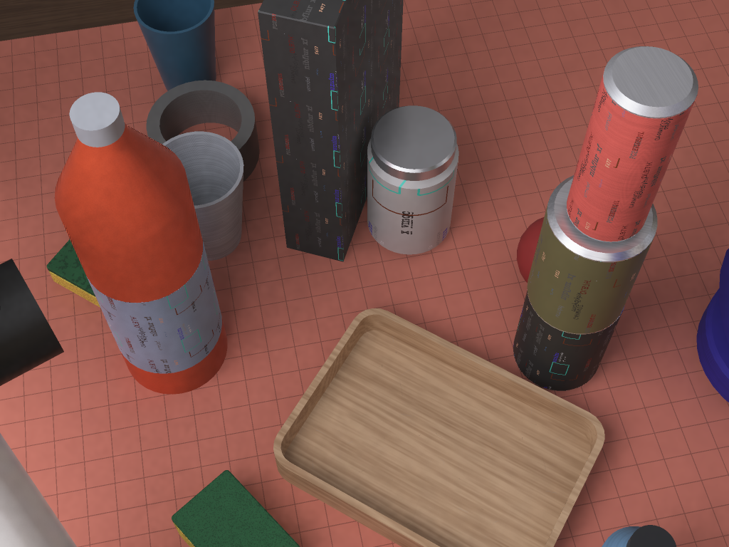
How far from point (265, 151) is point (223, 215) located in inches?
5.85

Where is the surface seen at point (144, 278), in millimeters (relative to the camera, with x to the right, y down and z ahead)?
(-151, 4, 705)

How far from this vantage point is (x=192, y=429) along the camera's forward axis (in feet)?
2.776

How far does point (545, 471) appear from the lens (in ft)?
2.702

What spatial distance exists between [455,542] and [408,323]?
0.182m

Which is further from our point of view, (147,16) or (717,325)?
(147,16)

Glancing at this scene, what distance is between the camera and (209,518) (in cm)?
76.6

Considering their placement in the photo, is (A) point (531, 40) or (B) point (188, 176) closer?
(B) point (188, 176)

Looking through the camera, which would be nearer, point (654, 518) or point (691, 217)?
point (654, 518)

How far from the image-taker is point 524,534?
797mm

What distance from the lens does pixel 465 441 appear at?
2.746 ft

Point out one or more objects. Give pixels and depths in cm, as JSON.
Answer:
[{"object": "can", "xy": [583, 270], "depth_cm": 69.0}, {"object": "cup", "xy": [180, 47], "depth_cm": 95.5}]

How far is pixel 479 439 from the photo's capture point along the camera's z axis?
0.838 m

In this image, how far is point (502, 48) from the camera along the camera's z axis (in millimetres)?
1065

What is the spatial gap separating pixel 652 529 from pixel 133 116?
0.631 meters

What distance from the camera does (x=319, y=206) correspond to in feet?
2.838

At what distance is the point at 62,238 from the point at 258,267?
184 mm

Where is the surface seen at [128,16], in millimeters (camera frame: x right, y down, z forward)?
(-518, -565, 2257)
